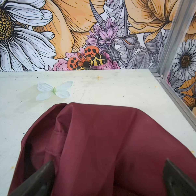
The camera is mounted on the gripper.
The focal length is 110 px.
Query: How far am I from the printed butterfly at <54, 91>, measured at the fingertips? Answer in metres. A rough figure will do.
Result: It's 0.29 metres.
